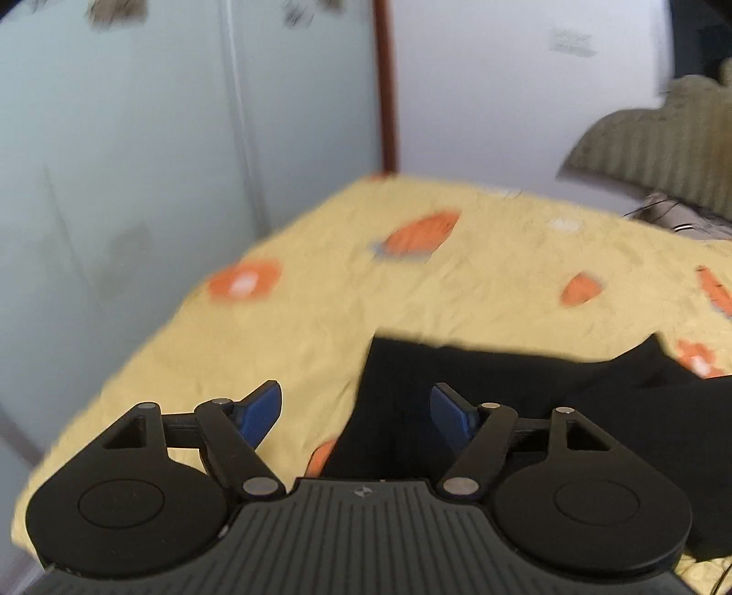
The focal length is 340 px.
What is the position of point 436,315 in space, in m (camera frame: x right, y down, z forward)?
(0.078, 0.008, 0.355)

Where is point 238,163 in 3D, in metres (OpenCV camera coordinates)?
(-0.299, -0.346, 0.724)

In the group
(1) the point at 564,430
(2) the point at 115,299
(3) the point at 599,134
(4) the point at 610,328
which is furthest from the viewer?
(3) the point at 599,134

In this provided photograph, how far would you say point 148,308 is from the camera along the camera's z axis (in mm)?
601

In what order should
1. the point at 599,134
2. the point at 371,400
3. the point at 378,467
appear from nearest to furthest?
1. the point at 378,467
2. the point at 371,400
3. the point at 599,134

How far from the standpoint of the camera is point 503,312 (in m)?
0.352

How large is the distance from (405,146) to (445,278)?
1.202m

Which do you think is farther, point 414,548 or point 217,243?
point 217,243

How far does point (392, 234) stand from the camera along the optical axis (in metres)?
0.512

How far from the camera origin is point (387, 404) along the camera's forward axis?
0.262m

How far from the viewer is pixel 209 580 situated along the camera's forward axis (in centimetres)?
3.5

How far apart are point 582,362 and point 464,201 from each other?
43.8 centimetres

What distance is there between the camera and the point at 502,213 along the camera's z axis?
1.883 ft

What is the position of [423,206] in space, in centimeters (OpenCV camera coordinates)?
(11.0, -18.6, 60.0)

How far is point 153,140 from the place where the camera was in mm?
509

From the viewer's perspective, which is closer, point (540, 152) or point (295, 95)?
point (295, 95)

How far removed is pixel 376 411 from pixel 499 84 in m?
1.338

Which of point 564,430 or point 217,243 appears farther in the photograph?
point 217,243

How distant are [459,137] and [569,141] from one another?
463mm

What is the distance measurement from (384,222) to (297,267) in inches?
7.46

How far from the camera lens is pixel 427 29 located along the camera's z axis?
103.5cm

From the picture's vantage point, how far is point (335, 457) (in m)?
0.228

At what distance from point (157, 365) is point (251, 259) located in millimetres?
200
